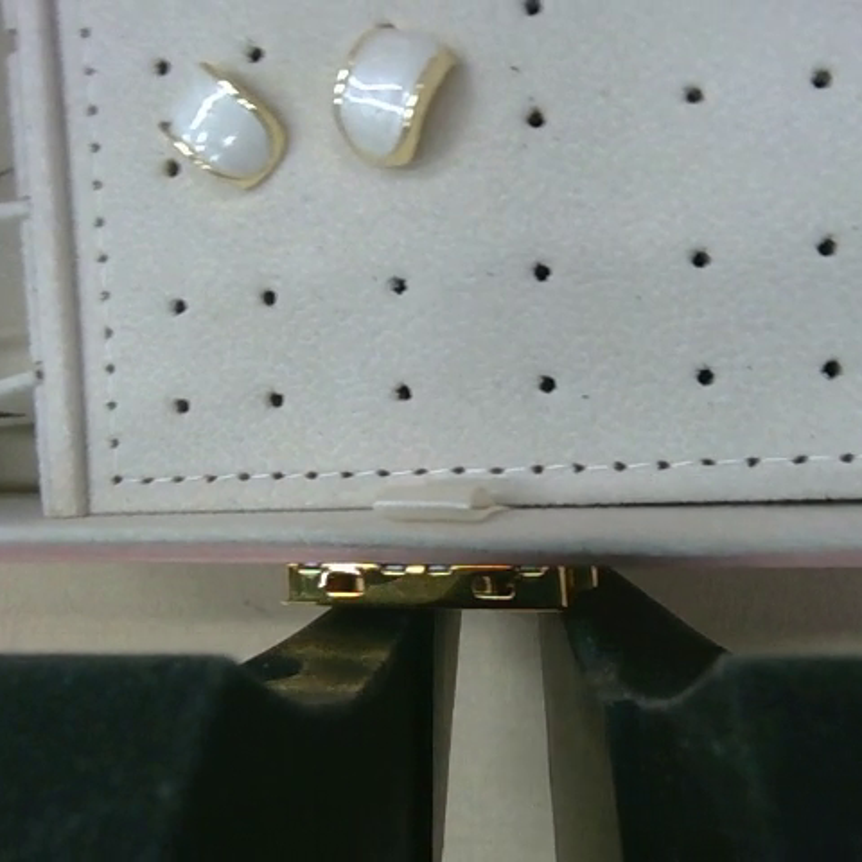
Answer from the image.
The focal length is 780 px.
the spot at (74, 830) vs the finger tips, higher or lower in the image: lower
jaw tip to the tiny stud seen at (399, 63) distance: 9 centimetres
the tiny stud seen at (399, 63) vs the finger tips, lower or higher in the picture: higher
